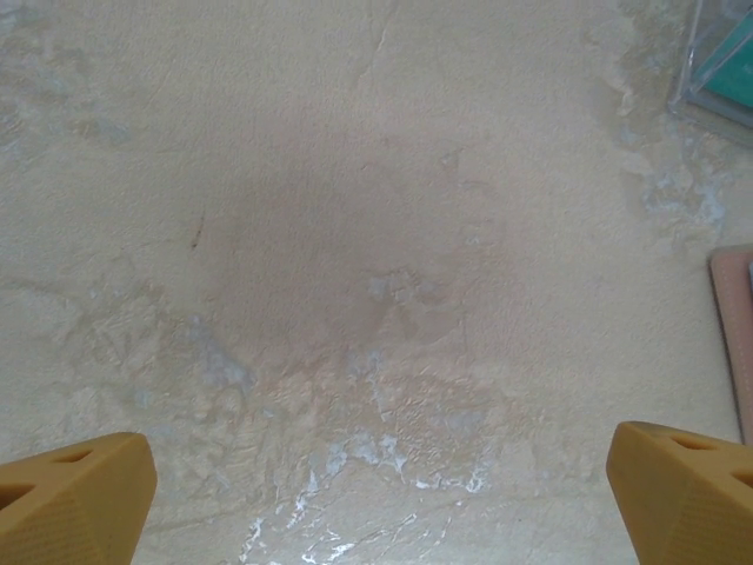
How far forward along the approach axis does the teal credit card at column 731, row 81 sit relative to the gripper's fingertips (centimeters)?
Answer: 14.8 cm forward.
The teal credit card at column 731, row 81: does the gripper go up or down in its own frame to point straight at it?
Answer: Up.
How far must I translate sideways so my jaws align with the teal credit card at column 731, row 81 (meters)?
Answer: 0.155 m right.
